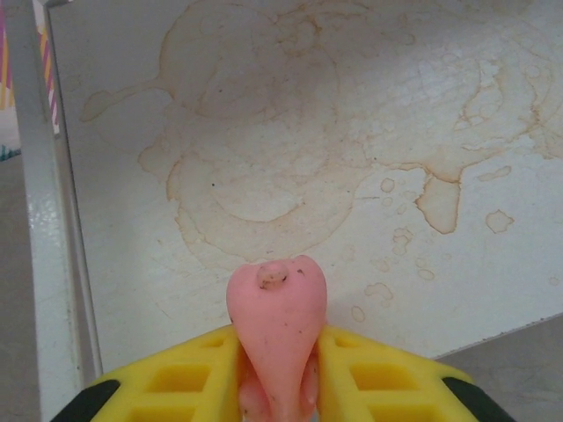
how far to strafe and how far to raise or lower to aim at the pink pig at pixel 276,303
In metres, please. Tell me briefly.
Slide 0.001 meters to the left and 0.016 meters up.

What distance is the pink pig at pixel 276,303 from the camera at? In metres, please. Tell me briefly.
Somewhere near 0.084 meters.

